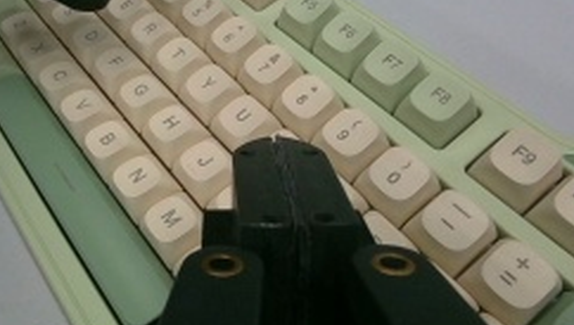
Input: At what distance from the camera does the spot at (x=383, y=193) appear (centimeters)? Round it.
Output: 15 cm
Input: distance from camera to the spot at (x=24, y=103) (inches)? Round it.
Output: 7 in
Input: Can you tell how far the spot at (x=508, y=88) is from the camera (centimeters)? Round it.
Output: 21 cm
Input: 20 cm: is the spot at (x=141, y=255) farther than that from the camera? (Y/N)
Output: N
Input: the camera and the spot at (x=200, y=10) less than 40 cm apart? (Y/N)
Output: Y
